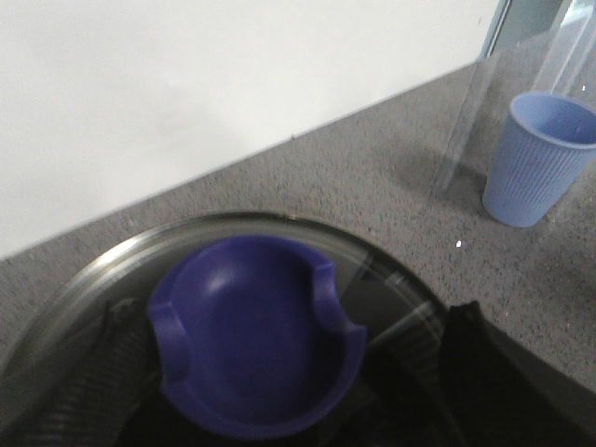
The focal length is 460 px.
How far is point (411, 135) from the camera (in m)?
0.53
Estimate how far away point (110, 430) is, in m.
0.10
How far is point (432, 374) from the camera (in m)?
0.17
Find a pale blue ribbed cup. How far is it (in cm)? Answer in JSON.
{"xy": [547, 148], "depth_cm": 37.0}
